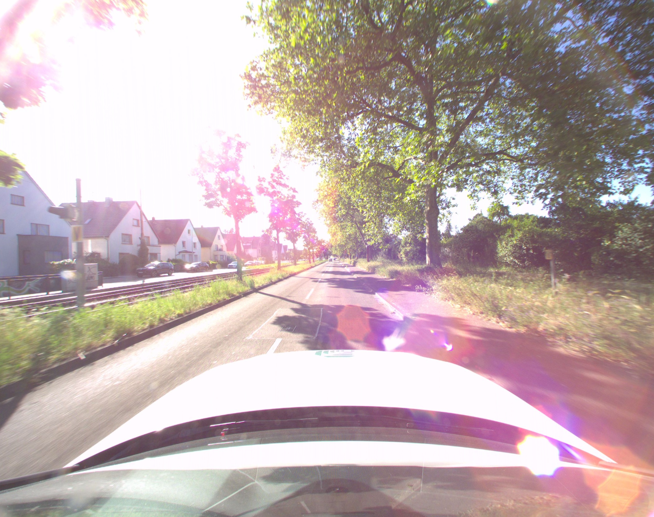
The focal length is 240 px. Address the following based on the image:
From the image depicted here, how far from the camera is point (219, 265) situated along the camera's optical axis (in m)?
51.5

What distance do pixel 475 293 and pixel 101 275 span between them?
20037mm

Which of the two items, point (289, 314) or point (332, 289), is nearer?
point (289, 314)

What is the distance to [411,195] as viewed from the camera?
21.0 feet

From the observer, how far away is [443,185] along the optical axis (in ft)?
18.4

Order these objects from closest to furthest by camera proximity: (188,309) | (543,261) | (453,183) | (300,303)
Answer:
(453,183) < (188,309) < (300,303) < (543,261)

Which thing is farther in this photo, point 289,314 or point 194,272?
point 194,272

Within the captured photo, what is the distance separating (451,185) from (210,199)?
10877 millimetres

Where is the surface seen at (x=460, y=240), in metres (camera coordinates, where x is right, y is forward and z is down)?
(10.29, 19.47, -1.26)

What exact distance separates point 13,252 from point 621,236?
141ft

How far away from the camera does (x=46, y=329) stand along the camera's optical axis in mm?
4047

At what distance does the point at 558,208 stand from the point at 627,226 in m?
7.53

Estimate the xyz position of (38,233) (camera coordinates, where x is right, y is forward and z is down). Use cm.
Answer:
(-3019, 2520, -242)

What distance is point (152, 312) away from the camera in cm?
578

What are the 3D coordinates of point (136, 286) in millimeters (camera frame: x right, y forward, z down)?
(-12335, 15435, 1843)

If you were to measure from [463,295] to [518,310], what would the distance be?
213 centimetres

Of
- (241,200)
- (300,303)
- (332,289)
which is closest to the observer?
(300,303)

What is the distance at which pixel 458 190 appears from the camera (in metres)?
5.94

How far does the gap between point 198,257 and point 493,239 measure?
5583 centimetres

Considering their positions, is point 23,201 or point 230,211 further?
point 23,201

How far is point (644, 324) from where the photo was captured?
3450 millimetres

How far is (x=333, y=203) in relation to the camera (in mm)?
15032

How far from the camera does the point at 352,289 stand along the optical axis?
1153cm
